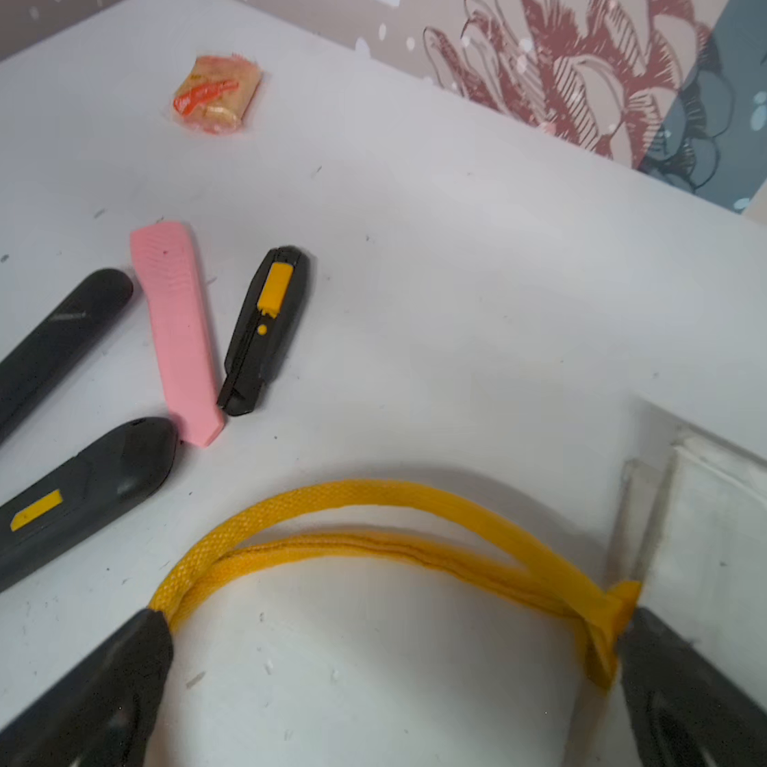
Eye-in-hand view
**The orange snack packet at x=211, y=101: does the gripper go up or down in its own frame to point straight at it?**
You'd move up.

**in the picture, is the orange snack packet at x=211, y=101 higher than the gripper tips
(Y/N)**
Y.

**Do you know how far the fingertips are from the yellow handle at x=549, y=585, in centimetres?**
I'd put it at 13.4 centimetres.

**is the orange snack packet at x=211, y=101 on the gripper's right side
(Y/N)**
N

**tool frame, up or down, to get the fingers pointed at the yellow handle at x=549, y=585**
It's down.

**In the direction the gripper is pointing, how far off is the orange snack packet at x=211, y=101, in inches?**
Close to 13.0 inches.

